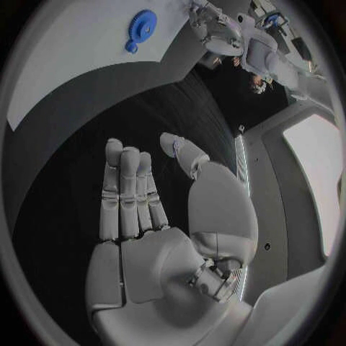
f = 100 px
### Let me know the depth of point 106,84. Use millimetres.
around 171 millimetres

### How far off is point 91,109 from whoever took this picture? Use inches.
around 7.4 inches

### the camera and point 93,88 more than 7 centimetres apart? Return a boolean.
true

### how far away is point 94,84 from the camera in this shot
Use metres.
around 0.141 metres

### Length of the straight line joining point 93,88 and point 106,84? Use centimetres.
around 3.7 centimetres

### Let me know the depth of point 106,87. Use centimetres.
around 18.3 centimetres

